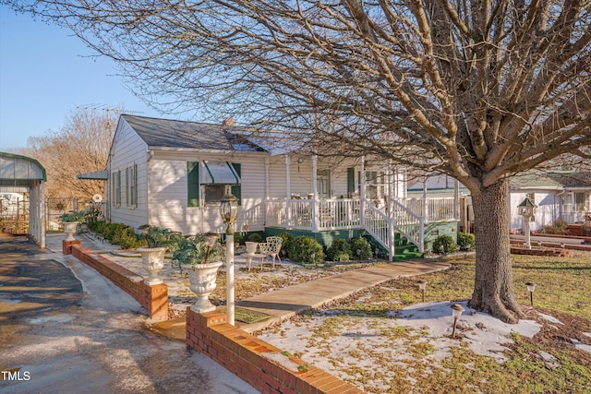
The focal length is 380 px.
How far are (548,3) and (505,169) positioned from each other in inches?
80.8

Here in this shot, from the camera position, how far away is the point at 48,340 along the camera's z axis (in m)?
4.79

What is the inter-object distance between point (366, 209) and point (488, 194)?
7.46m

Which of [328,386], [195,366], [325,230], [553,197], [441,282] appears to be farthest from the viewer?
[553,197]

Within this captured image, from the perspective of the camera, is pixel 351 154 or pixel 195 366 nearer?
pixel 195 366

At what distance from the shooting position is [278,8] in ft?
14.1

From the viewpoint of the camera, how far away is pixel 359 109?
510cm

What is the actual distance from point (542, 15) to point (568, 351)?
4.14m

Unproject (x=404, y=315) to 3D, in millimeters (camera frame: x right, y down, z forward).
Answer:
(1753, 1893, 6070)

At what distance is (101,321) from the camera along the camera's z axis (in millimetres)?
5559

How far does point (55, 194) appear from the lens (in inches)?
1227

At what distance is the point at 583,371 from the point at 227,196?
4.56 meters

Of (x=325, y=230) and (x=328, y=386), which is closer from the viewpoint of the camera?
(x=328, y=386)

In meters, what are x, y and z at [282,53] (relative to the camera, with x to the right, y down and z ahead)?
(-0.17, -1.88, 4.95)

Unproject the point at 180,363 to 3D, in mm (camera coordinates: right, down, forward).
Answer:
(-1269, 1835, 4184)

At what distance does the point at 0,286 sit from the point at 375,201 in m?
11.7

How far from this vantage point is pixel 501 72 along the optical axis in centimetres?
536

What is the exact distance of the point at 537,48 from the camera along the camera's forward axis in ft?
15.5

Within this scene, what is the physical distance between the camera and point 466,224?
671 inches

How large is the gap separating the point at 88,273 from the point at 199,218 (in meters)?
4.79

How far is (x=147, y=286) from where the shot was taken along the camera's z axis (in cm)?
595

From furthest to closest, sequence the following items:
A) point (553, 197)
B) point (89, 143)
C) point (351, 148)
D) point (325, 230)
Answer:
point (89, 143), point (553, 197), point (325, 230), point (351, 148)

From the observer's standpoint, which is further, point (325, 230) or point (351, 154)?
point (325, 230)
